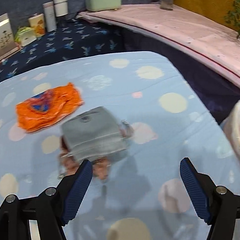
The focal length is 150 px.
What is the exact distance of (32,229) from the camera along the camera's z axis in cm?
14.2

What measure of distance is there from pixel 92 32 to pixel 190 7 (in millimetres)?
809

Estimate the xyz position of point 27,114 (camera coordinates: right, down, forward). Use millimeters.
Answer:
(-175, -11, 248)

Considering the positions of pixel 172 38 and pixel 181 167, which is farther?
pixel 172 38

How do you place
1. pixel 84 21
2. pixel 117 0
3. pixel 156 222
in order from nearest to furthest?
pixel 156 222
pixel 117 0
pixel 84 21

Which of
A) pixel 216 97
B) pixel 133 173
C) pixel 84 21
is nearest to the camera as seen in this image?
pixel 133 173

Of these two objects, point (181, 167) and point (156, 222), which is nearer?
point (181, 167)

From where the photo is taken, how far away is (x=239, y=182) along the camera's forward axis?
0.541 ft

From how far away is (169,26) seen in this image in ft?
1.726

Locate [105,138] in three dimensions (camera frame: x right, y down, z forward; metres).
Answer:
(-0.018, 0.023, 0.186)

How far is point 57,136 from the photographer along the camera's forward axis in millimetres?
237

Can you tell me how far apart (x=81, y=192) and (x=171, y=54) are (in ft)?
2.159

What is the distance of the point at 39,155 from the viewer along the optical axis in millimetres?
215

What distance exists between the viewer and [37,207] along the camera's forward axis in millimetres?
60

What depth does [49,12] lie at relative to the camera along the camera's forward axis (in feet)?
2.105

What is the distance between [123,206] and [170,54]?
2.072ft

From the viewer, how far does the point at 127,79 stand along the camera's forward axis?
0.325 m

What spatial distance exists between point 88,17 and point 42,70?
21.66 inches

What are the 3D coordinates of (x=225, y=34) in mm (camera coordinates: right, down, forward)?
(513, -431, 532)

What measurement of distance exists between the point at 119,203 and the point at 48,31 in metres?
0.947

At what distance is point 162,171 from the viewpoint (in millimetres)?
195

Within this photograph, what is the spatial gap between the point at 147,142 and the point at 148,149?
1.2cm

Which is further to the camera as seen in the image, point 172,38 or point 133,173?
point 172,38
